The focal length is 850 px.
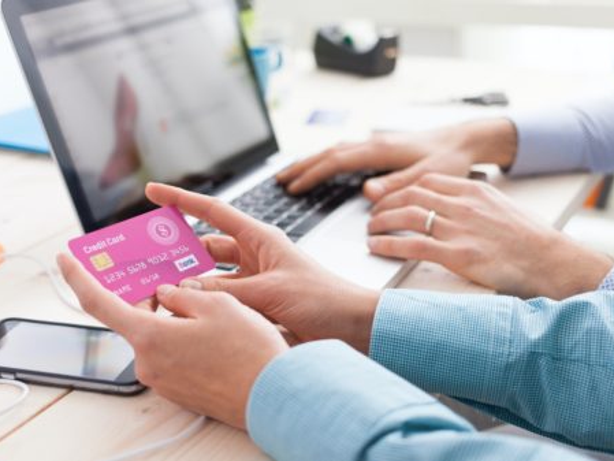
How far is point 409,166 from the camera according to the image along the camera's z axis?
112 centimetres

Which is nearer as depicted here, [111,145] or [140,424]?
[140,424]

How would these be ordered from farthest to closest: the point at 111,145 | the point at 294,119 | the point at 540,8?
the point at 540,8, the point at 294,119, the point at 111,145

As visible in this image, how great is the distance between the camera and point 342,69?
1.66 m

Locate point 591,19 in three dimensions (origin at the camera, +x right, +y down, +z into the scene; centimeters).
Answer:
(71, -53, 211)

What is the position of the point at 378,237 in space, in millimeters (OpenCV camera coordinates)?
(76, 7, 901)

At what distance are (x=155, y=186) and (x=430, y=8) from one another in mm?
1719

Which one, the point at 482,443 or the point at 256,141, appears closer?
the point at 482,443

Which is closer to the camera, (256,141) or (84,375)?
(84,375)

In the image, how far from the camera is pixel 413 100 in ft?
4.83

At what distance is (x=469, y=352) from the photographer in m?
0.72

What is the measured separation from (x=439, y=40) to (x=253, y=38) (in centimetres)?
107

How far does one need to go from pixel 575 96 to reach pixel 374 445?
104 centimetres

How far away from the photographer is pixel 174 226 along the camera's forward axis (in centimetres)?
78

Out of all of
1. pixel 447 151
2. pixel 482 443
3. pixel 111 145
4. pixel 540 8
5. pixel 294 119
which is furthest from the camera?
pixel 540 8

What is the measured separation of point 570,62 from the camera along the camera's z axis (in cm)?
235

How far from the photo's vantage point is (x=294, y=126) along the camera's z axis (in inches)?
54.0

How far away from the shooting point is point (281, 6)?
254 centimetres

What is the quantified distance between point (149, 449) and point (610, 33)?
6.73ft

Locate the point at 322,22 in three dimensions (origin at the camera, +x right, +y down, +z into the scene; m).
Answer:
(0.04, -0.61, 2.50)

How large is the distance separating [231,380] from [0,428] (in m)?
0.18

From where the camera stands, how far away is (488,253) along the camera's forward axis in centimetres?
88

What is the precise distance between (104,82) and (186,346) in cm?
42
